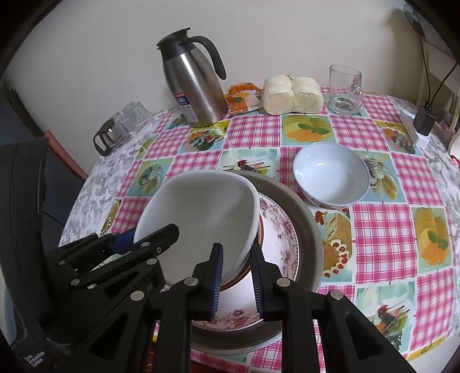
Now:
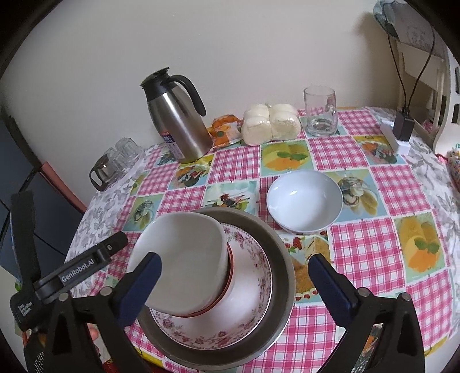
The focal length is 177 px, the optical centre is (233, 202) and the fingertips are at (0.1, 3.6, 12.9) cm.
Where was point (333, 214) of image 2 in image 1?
[358, 191]
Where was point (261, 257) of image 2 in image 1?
[286, 228]
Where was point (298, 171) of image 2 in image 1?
[324, 143]
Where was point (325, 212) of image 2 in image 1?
[350, 188]
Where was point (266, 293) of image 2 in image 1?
[292, 268]
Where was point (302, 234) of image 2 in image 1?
[328, 207]
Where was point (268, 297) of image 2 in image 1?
[293, 273]
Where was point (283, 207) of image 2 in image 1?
[309, 177]
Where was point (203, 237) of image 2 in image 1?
[231, 198]
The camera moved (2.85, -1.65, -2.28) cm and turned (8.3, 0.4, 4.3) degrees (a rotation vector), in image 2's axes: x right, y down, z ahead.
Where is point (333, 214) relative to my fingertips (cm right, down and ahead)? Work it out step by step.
In image 1: (358, 191)
Lens distortion: too large to triangulate
Estimated depth ≈ 22.3 cm
Right of the camera ≈ 14.2 cm
Down from the camera ≈ 1.7 cm
From the fingertips = (right, down, depth) - fingertips = (14.2, 1.7, 22.3) - (0.1, 3.6, 12.9) = (14.1, -1.9, 9.4) cm
Between the fingers? no
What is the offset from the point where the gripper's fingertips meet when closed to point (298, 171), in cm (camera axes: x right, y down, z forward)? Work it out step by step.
In image 1: (324, 143)
Lens distortion: too large to triangulate
Estimated depth ≈ 27.3 cm
Right of the camera ≈ 10.6 cm
Down from the camera ≈ -5.0 cm
From the fingertips = (right, down, depth) - fingertips = (10.6, -5.0, 27.3) - (0.1, 3.6, 12.9) = (10.5, -8.6, 14.4) cm
Between the fingers? no
